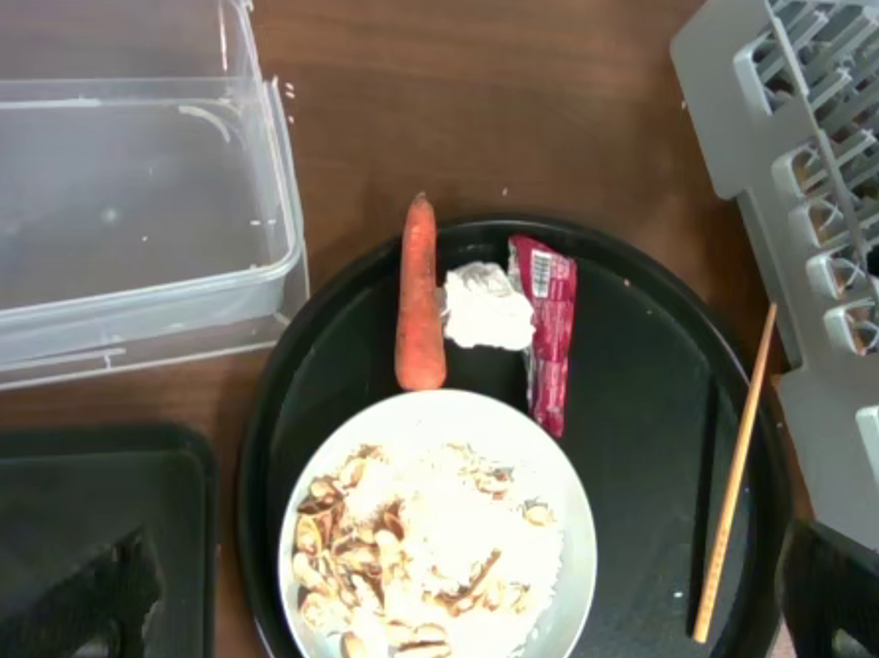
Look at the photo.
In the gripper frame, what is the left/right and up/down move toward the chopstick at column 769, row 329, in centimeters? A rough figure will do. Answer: Move the gripper 22 cm right and 14 cm down.
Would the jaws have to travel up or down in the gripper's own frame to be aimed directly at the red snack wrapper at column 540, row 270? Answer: The gripper should go down.
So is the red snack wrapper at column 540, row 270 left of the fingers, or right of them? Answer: Easy: right.
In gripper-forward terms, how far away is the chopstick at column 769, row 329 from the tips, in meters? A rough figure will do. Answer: 0.36 m more.
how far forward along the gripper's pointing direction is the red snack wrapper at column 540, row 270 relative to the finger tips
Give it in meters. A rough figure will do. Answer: I'd say 0.35 m.
